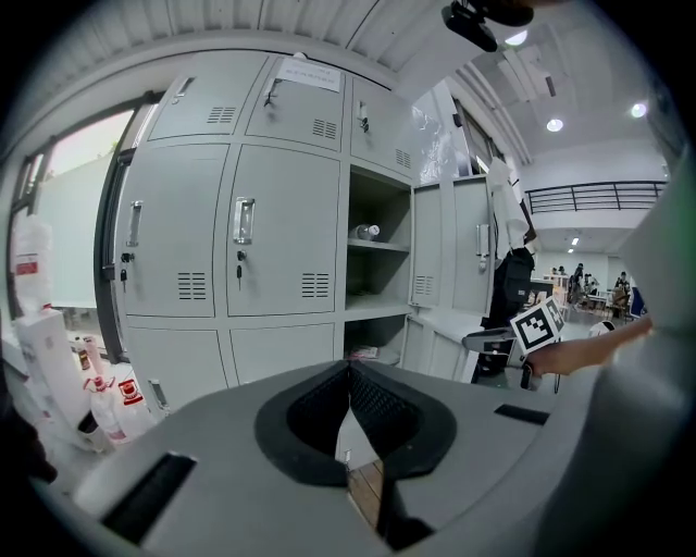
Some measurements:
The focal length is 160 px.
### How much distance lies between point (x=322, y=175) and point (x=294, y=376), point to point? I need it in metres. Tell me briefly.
approx 0.448m

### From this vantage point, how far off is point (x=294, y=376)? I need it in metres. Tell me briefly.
Maybe 0.084m.

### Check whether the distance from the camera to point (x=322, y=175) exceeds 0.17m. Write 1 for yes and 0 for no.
1

